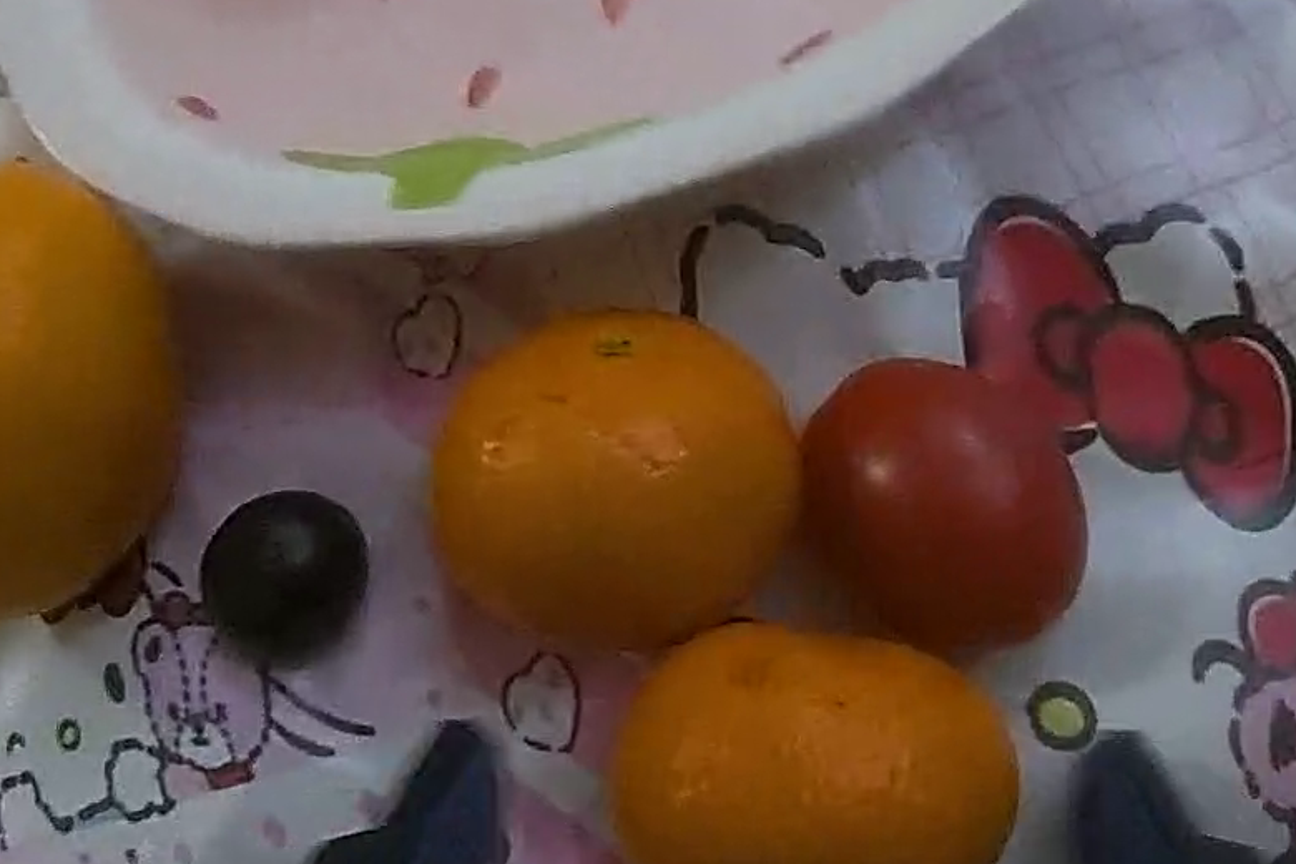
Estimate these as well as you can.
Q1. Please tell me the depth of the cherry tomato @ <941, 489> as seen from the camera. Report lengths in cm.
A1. 11.7

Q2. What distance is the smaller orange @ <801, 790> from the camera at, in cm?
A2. 9.7

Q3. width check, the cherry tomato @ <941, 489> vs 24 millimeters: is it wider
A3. yes

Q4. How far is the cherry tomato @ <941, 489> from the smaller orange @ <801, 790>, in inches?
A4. 1.5

